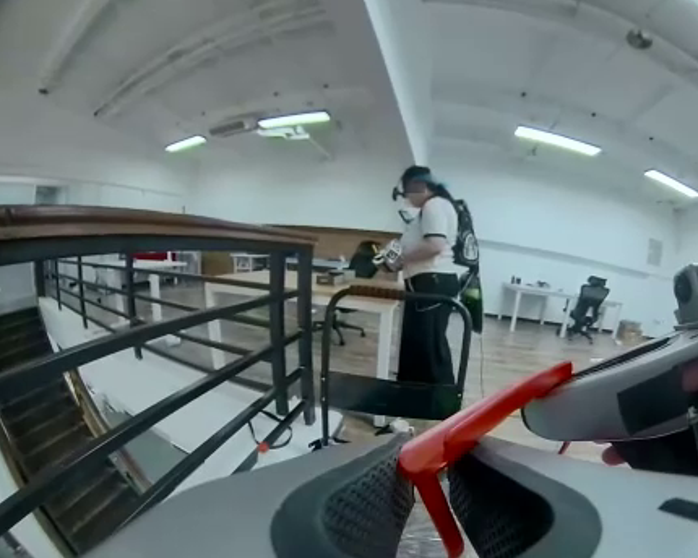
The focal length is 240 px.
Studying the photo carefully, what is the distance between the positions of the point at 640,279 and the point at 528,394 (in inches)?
234.62

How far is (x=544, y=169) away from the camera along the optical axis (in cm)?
327.3

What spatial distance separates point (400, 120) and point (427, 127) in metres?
1.603

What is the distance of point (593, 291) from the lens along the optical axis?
8.051 ft

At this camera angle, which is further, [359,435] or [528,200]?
[528,200]

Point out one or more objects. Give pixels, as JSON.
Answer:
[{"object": "red handle", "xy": [456, 448]}]

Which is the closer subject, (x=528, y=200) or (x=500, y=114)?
(x=500, y=114)

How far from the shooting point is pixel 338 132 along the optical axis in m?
4.221

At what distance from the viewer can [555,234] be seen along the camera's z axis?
3310 mm

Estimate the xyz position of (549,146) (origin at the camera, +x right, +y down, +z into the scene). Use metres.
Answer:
(2.982, -2.288, 2.898)

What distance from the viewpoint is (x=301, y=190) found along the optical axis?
4.957 m

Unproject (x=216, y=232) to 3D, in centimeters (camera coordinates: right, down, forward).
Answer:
(-32.2, -11.4, 60.5)

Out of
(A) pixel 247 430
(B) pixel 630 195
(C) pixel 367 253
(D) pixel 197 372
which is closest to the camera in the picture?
(A) pixel 247 430

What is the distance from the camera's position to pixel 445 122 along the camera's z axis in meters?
3.432

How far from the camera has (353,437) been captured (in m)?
1.142

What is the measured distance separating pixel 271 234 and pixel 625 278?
568.4 cm

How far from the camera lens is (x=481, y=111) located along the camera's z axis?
278.6 centimetres

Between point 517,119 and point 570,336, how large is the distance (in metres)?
3.530
